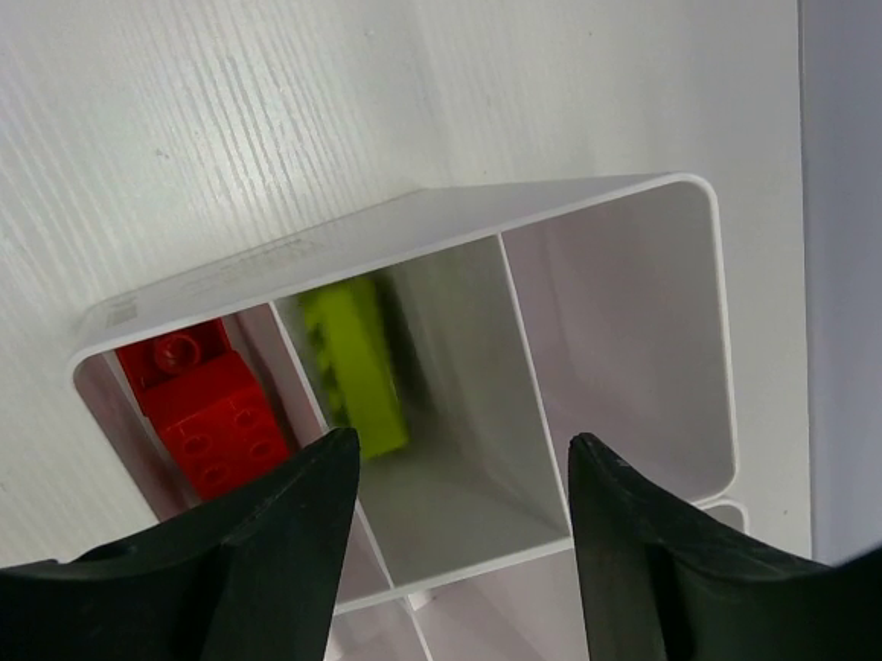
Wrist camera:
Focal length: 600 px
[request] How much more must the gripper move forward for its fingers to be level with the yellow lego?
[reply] 5.9 centimetres
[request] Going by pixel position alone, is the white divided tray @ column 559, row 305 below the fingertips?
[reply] no
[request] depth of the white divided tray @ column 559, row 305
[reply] 20.7 centimetres
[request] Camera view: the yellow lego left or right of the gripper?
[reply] left
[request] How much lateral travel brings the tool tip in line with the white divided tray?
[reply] right: 3.2 centimetres
